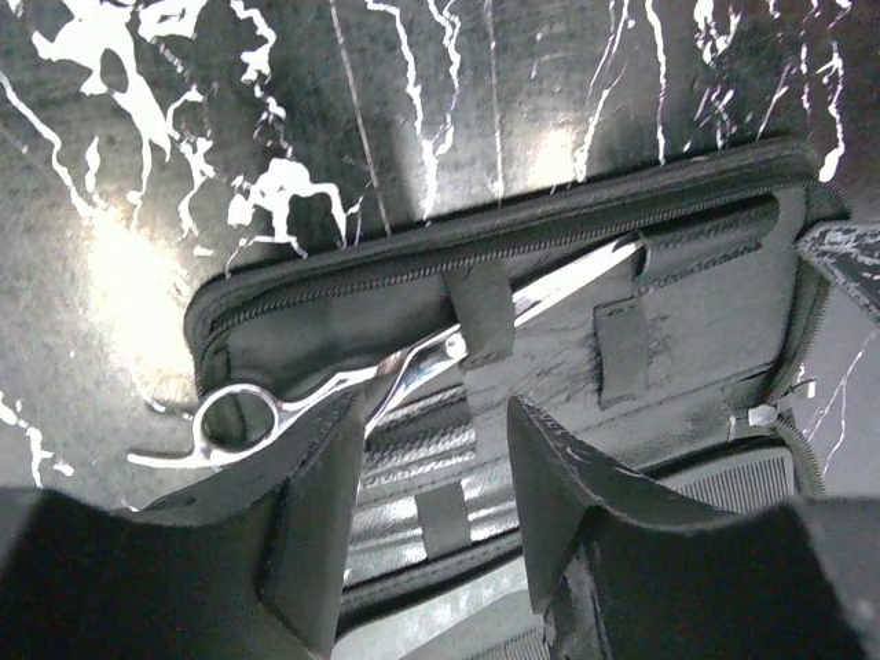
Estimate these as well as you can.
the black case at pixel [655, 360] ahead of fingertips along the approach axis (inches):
1.6
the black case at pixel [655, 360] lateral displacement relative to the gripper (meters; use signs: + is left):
-0.081
